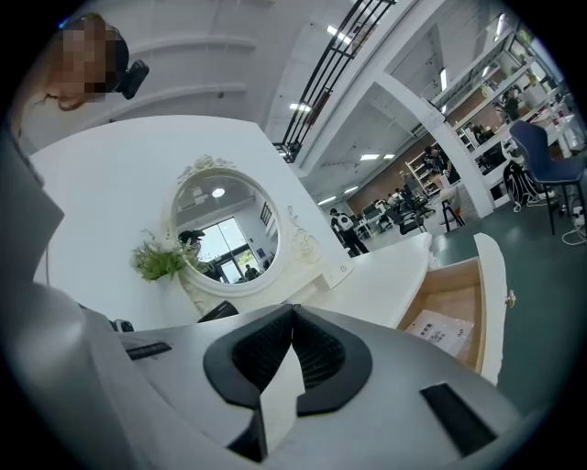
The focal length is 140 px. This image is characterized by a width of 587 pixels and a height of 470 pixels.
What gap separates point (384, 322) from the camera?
0.20 metres

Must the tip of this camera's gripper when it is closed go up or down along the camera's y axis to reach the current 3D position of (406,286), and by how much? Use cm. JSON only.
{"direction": "down", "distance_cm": 6.6}

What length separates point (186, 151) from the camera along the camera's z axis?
579mm

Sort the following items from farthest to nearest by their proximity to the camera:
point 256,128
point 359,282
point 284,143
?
point 284,143, point 256,128, point 359,282

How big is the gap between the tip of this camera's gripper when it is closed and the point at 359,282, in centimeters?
39.5

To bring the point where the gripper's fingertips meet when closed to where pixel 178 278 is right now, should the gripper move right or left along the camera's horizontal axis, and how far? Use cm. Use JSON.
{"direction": "left", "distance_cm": 35.1}

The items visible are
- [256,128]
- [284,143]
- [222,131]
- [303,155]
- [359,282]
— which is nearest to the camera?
[359,282]

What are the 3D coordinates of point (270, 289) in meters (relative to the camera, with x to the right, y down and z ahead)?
(-0.096, 0.219, 0.515)

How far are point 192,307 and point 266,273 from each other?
0.29m

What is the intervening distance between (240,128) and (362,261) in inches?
45.97

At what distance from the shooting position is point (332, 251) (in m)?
0.70

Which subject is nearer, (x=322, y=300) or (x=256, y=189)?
(x=322, y=300)

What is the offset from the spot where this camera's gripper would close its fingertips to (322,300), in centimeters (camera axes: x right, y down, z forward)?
(10.4, 18.1, 34.4)

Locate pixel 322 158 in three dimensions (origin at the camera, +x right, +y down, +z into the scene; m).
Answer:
(0.596, -1.617, 2.725)

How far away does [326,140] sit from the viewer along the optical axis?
2277 millimetres

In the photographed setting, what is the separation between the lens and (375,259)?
512 mm

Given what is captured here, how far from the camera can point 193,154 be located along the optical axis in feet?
1.92

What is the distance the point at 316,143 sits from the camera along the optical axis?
8.082 feet

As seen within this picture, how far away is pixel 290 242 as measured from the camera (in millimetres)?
615

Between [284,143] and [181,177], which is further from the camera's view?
[284,143]

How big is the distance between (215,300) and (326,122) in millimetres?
2900

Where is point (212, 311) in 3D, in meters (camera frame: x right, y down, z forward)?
(-0.227, 0.216, 0.320)

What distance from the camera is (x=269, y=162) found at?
2.563ft

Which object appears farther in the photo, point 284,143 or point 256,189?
point 284,143

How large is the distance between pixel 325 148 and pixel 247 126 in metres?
1.96

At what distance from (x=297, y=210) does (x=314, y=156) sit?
251.4cm

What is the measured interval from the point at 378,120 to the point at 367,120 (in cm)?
41.8
